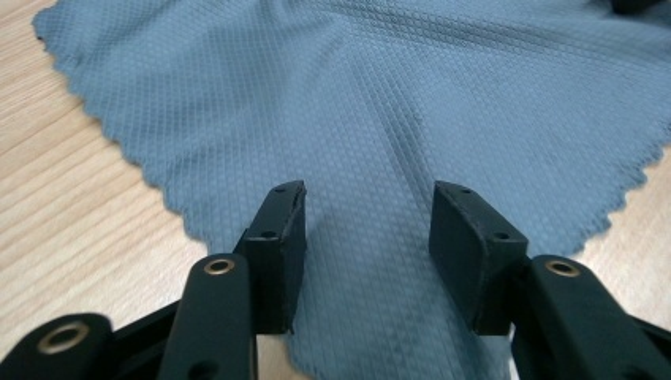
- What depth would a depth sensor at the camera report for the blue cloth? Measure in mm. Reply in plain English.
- From the lens, the blue cloth is about 134 millimeters away.
